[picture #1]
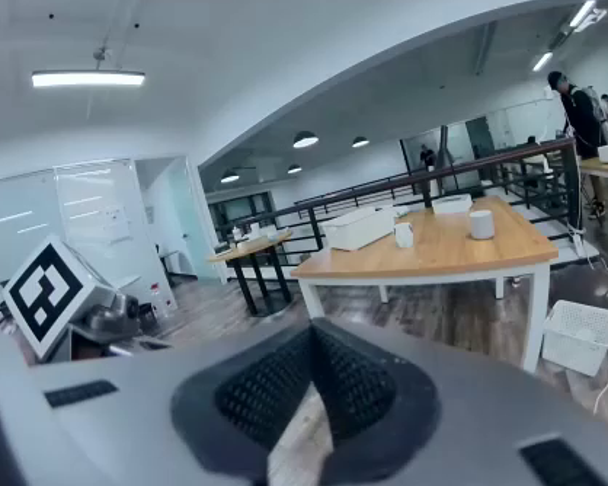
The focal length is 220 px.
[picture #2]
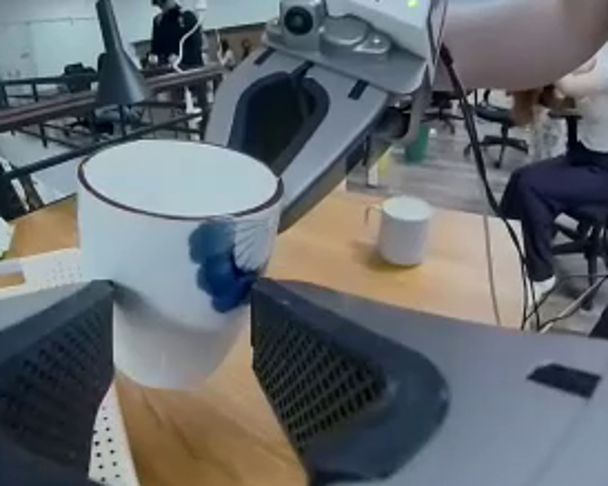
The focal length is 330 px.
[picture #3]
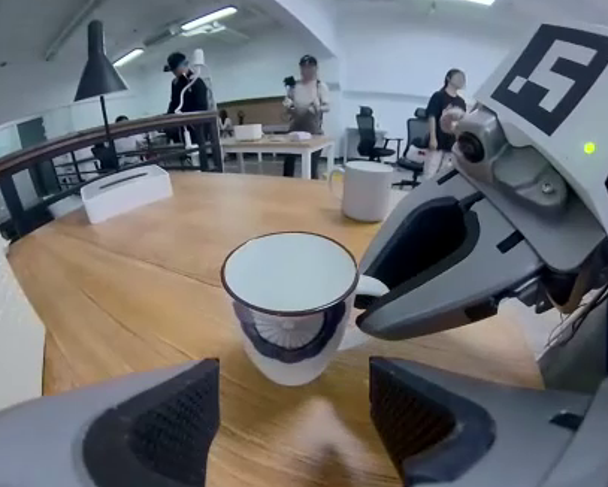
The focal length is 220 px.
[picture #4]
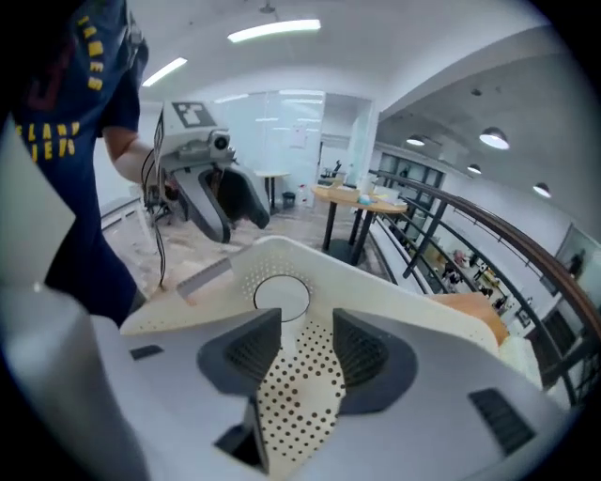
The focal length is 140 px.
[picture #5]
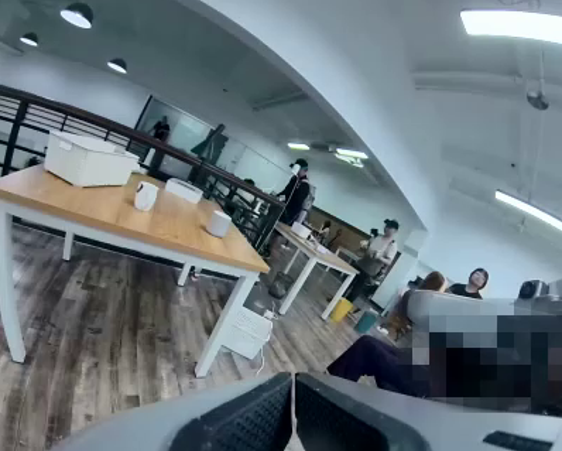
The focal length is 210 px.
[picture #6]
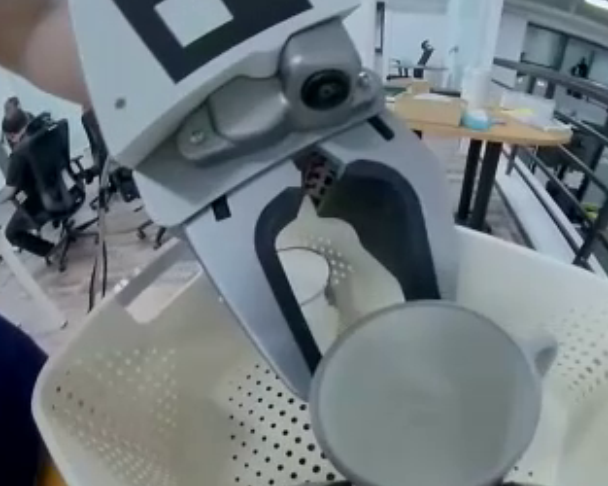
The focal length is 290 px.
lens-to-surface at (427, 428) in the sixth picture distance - 0.07 m
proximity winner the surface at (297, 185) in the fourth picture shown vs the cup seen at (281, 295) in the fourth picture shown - the cup seen at (281, 295) in the fourth picture shown
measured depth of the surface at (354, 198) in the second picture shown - 0.83 m
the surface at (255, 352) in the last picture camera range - 0.31 m
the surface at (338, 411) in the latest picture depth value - 0.09 m
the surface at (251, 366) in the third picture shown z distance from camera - 0.17 m
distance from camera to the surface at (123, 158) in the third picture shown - 2.16 m
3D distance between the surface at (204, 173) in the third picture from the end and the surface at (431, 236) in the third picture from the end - 1.48 m
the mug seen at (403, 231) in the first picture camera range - 0.86 m
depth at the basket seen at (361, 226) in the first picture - 1.05 m
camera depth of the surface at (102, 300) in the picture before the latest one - 1.08 m
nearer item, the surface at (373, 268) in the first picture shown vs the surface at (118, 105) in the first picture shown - the surface at (373, 268) in the first picture shown
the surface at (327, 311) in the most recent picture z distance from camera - 0.25 m
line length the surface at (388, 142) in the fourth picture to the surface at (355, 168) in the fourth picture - 2.27 m
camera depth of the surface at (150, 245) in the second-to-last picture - 0.62 m
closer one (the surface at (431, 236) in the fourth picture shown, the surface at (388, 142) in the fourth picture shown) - the surface at (431, 236) in the fourth picture shown
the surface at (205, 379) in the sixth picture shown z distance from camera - 0.28 m
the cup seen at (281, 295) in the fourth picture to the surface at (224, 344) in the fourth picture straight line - 0.15 m
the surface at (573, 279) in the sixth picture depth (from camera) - 0.14 m
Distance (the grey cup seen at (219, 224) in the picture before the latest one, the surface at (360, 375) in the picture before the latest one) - 1.30 m
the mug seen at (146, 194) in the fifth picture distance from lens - 0.73 m
